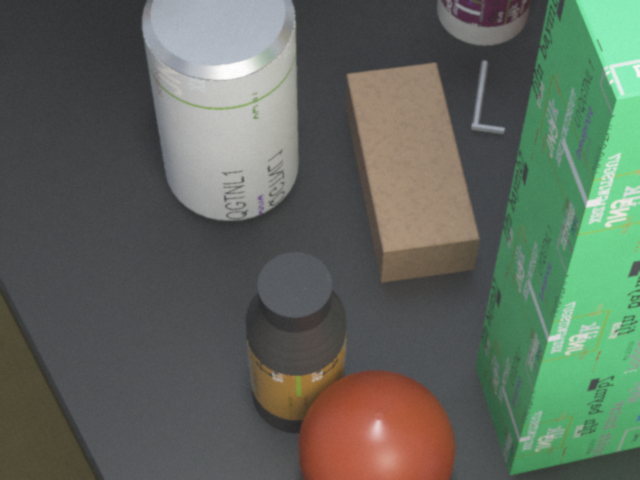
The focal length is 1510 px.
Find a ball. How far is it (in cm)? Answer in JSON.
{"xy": [376, 431], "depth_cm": 60.8}
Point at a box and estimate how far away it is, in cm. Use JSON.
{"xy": [411, 173], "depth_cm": 71.5}
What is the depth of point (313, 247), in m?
0.73
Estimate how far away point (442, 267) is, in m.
0.71
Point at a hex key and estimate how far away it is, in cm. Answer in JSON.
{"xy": [479, 104], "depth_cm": 76.9}
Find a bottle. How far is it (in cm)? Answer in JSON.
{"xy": [294, 338], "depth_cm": 61.1}
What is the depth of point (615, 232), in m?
0.49
